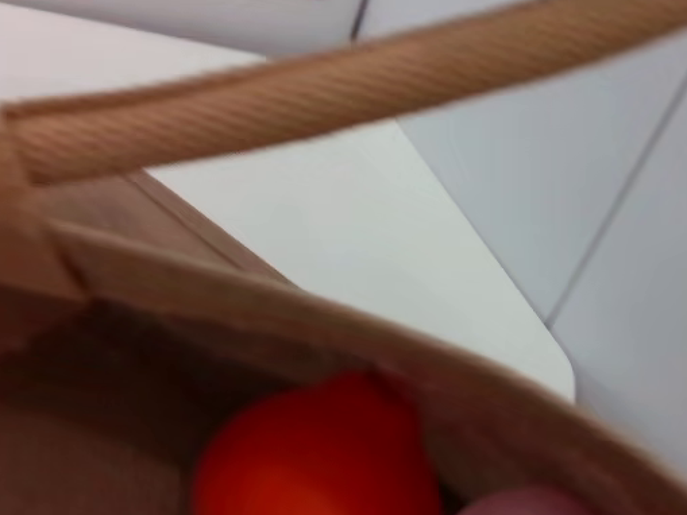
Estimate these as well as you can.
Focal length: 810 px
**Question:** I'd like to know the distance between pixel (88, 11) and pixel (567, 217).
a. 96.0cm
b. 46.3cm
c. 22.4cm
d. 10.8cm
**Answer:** b

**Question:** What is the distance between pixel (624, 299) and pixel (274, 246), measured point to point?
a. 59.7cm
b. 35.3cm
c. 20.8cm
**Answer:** c

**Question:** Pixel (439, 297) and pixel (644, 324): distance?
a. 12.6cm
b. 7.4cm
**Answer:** a

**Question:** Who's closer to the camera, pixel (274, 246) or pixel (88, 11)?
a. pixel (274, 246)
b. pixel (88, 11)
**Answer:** a

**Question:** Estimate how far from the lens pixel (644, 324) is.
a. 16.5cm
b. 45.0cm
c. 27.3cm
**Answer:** b

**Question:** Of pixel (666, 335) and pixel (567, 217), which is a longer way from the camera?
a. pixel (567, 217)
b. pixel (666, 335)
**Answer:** a

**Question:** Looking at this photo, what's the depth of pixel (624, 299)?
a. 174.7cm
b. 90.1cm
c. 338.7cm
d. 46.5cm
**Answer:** d

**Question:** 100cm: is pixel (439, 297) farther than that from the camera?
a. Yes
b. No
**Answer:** b

